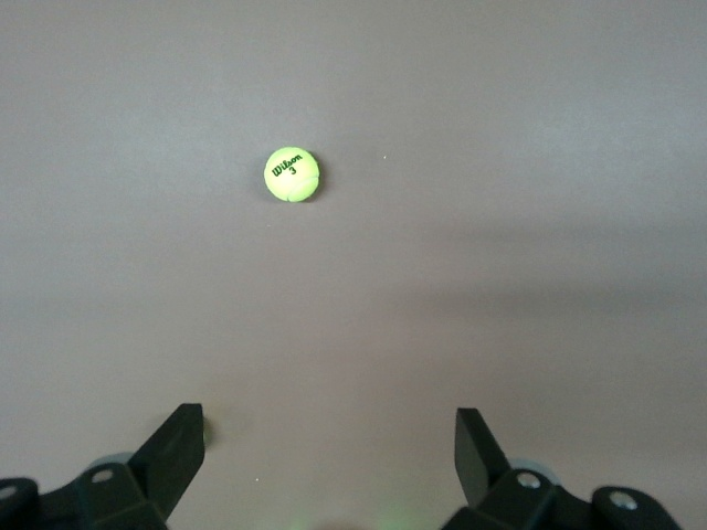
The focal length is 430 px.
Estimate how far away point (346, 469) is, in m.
0.660
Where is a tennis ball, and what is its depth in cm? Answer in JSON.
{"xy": [291, 176], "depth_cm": 52.2}
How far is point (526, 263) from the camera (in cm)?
59.7
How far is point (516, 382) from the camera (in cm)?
62.9
